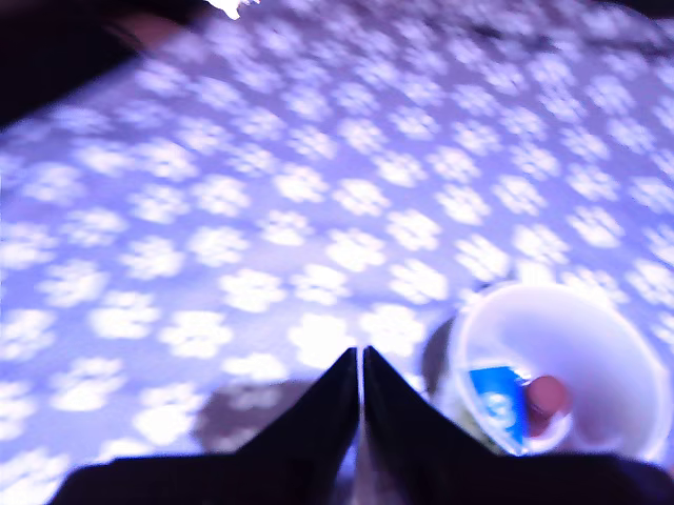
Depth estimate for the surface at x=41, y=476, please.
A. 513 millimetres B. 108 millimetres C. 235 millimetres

C. 235 millimetres

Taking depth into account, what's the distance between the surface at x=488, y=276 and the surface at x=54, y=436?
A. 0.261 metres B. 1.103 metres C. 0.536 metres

A. 0.261 metres

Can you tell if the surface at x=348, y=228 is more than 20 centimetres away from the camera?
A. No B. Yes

B. Yes

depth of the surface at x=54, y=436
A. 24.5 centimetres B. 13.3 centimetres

A. 24.5 centimetres

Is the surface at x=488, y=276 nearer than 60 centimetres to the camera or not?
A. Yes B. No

A. Yes

